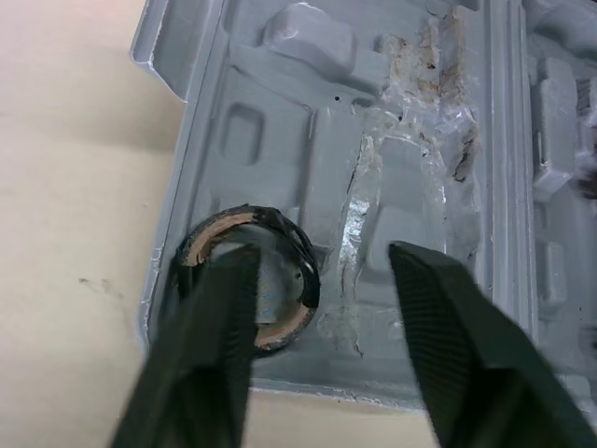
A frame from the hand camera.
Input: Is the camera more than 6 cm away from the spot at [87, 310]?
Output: Yes
